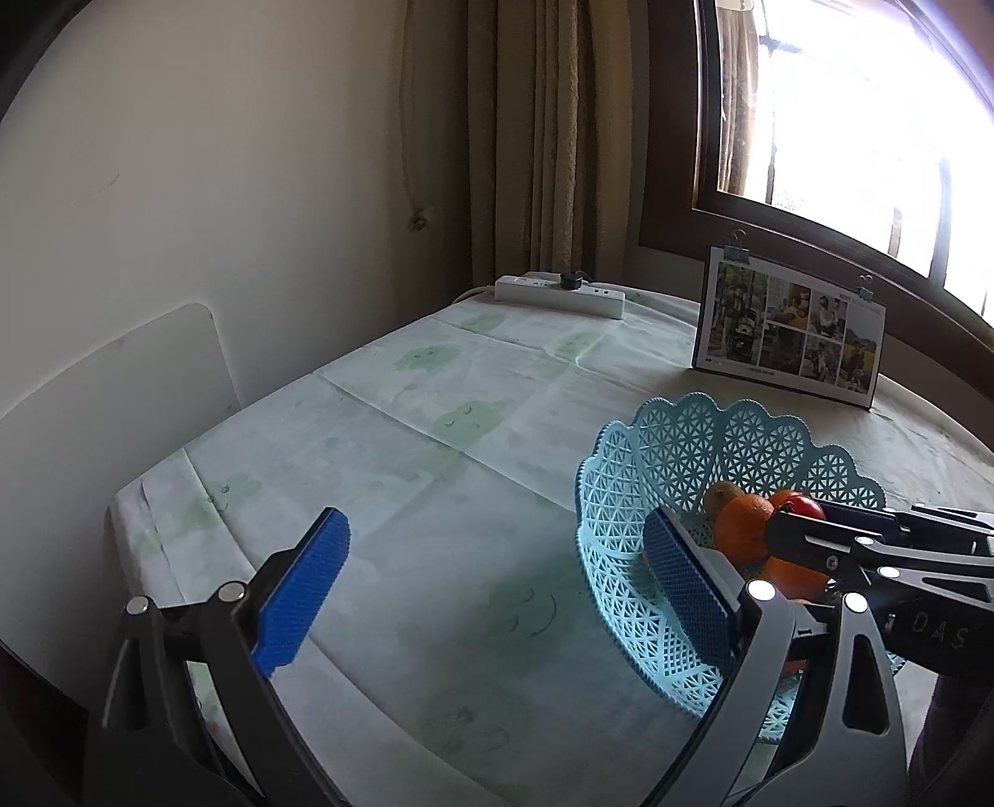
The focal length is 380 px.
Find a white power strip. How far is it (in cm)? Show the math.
Pixel: (595, 301)
Endpoints: (494, 285), (624, 305)
Size in pixels = √((624 - 494)² + (305 - 285)²) = 132 px
True size ≈ 19.0 cm
Depth = focal length · true size / size in pixels = 380 · 19.0 / 132 = 54.7 cm
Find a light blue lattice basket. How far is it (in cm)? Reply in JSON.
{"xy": [681, 446], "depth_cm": 22.8}
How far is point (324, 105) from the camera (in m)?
0.467
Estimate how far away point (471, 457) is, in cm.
26.5
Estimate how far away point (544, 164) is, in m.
0.679
